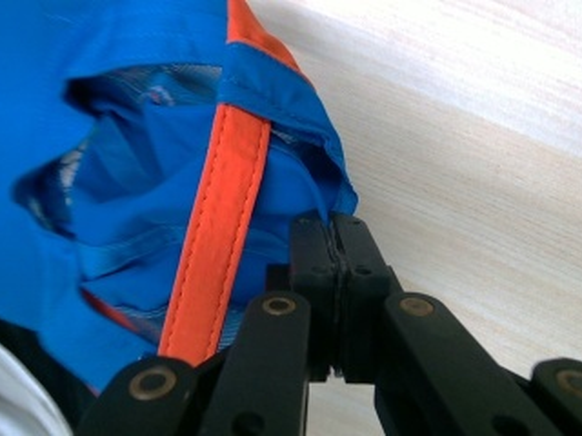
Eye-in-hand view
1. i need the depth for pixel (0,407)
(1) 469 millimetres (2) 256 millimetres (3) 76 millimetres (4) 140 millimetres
2
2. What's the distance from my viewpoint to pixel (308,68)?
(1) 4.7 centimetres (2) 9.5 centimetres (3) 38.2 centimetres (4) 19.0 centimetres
4
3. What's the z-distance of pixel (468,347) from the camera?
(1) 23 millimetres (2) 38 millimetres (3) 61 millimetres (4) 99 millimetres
3
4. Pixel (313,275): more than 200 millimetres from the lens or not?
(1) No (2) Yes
1
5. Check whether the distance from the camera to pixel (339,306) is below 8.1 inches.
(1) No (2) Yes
2
